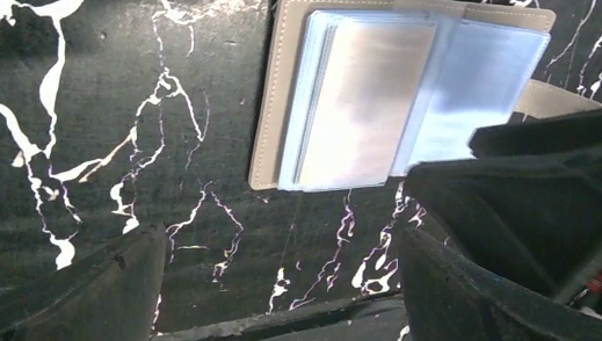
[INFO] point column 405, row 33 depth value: 237 mm
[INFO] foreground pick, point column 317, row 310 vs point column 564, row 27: point column 564, row 27
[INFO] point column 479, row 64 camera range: 266 mm
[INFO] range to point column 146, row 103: 218 mm
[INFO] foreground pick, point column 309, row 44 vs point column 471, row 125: point column 309, row 44
